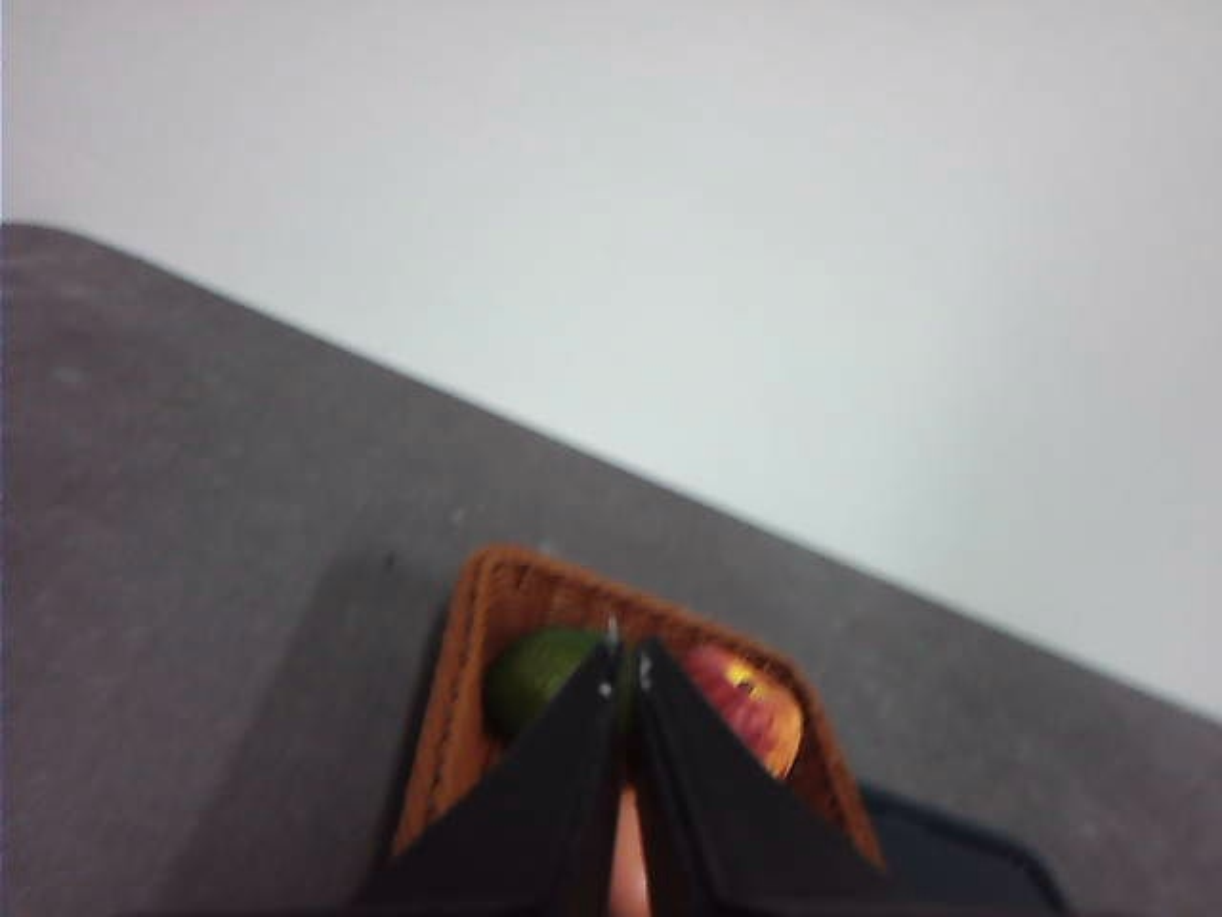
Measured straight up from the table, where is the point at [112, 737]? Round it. about 0 cm
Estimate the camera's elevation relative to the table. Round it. about 28 cm
